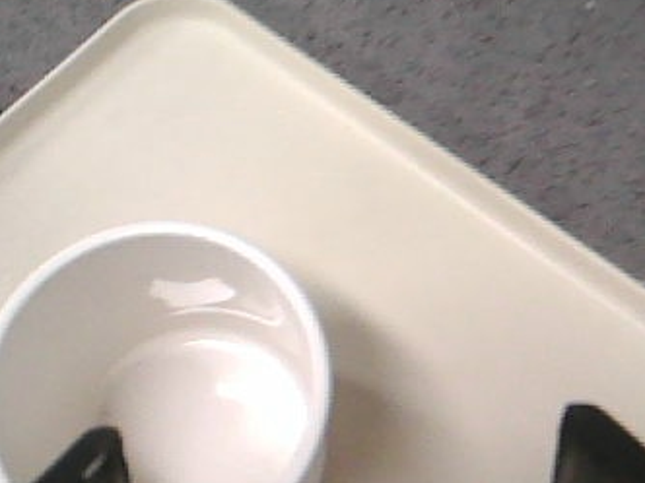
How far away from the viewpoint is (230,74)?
400 mm

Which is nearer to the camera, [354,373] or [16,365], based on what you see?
[16,365]

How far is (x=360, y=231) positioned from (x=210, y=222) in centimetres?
5.8

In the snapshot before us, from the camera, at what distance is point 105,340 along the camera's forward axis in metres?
0.33

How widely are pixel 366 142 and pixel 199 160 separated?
0.222 feet

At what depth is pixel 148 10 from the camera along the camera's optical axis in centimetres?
40.5

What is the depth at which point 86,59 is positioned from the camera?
39.6cm

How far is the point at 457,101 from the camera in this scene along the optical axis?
0.39 meters

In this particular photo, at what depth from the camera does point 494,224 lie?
36.6 cm

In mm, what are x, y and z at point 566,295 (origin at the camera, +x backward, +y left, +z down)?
(-354, -90, 20)

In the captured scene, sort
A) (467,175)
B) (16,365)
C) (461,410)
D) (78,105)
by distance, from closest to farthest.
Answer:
(16,365) → (461,410) → (467,175) → (78,105)

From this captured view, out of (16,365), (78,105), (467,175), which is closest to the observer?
(16,365)

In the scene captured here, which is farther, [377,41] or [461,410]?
[377,41]

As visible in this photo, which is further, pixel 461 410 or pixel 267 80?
pixel 267 80

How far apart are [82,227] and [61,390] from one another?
8.0cm

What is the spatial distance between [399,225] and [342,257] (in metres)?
0.03

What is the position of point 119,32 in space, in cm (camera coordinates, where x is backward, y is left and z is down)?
(-40.1, 8.5, -8.8)

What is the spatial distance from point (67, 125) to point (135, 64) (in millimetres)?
39

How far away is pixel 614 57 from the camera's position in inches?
15.80

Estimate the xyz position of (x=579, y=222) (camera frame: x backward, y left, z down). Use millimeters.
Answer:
(-370, -100, -8)

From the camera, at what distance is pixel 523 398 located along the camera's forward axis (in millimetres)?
340

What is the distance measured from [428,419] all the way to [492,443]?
0.92 inches

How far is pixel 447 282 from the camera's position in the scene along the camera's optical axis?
1.177 feet
